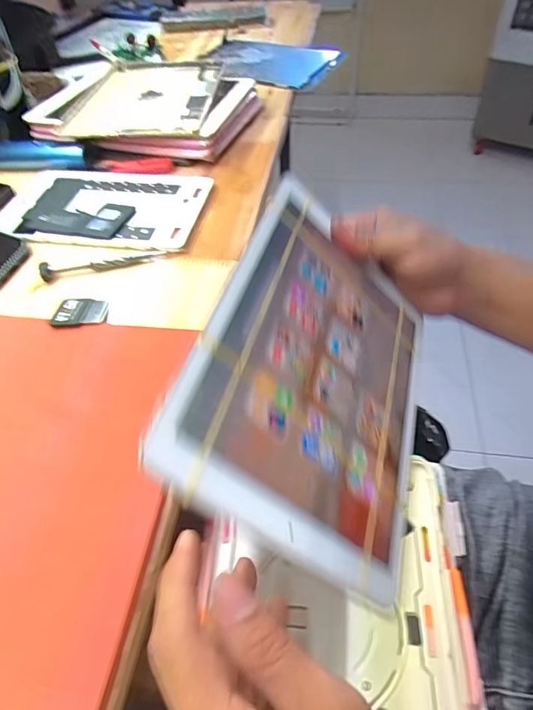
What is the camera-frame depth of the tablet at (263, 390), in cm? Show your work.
Edges: (326, 211), (177, 493)
Physical span parallel to the image plane: about 19.8 cm
Span in the image = sqrt((326 - 177)^2 + (493 - 211)^2) = 319 px
Focal length: about 430 px
Distance = focal length * physical span / span in the image = 430 * 19.8 / 319 = 26.7 cm
